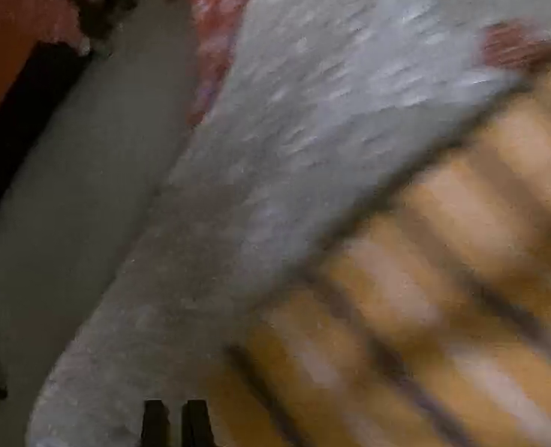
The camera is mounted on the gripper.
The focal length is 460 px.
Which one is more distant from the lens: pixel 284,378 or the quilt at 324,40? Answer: The quilt at 324,40
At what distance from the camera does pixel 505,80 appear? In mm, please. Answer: Roughly 175 millimeters
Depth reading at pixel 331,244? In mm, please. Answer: Roughly 173 millimeters
